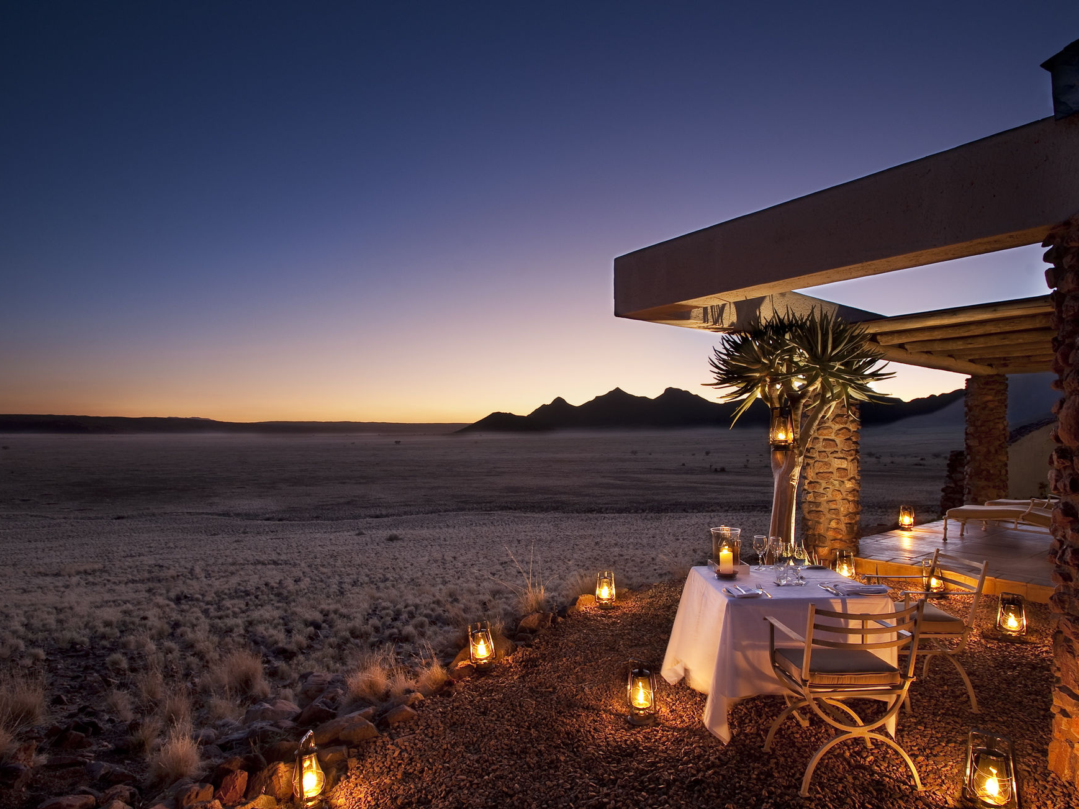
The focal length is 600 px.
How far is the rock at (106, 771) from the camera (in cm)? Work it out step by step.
Opposite edges: (84, 767), (135, 778)
Physical size ≈ 28.6 cm
Size in the image = √((135 − 84)² + (778 − 767)²) = 52 px
Depth = focal length × physical size / size in the image = 600 × 28.6 / 52 = 330.0 cm
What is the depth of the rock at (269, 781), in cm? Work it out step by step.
Opposite edges: (246, 791), (294, 791)
Physical size ≈ 22.9 cm
Size in the image = 294 − 246 = 48 px
Depth = focal length × physical size / size in the image = 600 × 22.9 / 48 = 286.2 cm
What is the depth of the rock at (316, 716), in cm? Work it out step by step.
Opposite edges: (296, 722), (334, 711)
Physical size ≈ 24.9 cm
Size in the image = √((334 − 296)² + (722 − 711)²) = 40 px
Depth = focal length × physical size / size in the image = 600 × 24.9 / 40 = 373.5 cm
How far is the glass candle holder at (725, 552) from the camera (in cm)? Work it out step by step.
Opposite edges: (725, 526), (725, 578)
Physical size ≈ 33.2 cm
Size in the image = 578 − 526 = 52 px
Depth = focal length × physical size / size in the image = 600 × 33.2 / 52 = 383.1 cm
